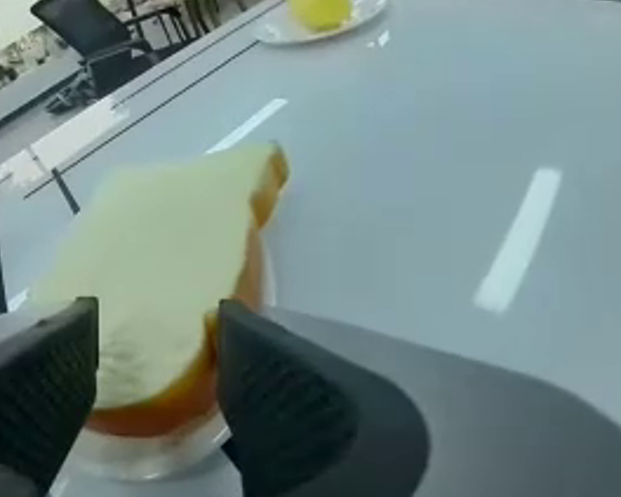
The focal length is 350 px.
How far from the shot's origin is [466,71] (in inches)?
9.92

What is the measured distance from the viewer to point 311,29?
34.8 centimetres

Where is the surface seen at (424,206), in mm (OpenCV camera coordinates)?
(58, -19, 194)

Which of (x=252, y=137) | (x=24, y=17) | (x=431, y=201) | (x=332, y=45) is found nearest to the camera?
(x=431, y=201)

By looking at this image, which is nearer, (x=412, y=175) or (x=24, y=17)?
(x=412, y=175)

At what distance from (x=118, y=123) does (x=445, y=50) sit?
0.329m

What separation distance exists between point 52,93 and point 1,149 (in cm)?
111.0

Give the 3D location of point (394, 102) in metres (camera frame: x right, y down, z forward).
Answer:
(0.064, -0.097, 0.250)

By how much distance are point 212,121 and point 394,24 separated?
20.8 centimetres

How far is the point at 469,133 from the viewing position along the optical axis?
216 mm

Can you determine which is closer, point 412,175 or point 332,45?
point 412,175

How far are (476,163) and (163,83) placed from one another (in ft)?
1.132

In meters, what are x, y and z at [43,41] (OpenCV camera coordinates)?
(-2.941, -2.286, 2.747)

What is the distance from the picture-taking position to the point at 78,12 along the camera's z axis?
46.02 inches

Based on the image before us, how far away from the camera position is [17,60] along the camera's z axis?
2.626 meters

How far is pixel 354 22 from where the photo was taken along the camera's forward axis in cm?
32.4

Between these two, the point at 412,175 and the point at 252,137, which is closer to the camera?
the point at 412,175

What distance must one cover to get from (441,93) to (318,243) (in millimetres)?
144

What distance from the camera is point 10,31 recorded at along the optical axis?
240.1 centimetres

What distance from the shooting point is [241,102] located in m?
0.297

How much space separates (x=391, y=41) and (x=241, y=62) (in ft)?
0.526

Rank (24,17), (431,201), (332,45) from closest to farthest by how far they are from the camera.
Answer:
(431,201)
(332,45)
(24,17)

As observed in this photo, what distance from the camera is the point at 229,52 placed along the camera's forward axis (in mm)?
380
